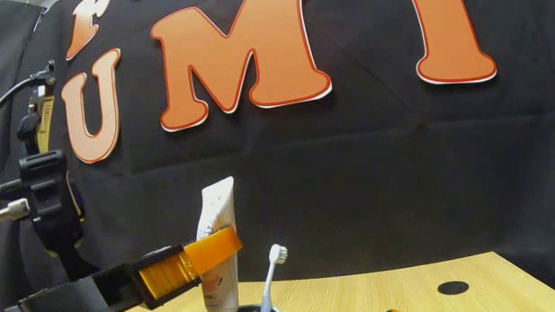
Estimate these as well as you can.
(1) the spot at (305, 49) or the spot at (115, 77) nearer to camera
Format: JSON
Solution: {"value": "spot at (305, 49)"}
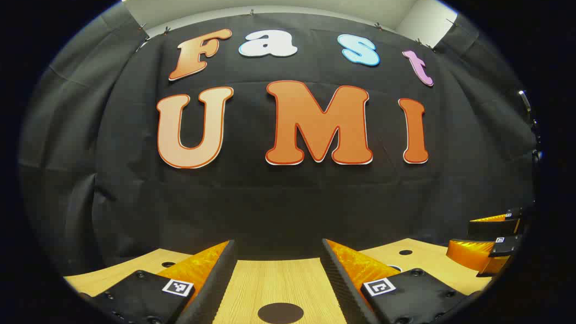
(2) the spot at (248, 271) or the spot at (202, 127) nearer to camera
Format: JSON
Solution: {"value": "spot at (248, 271)"}
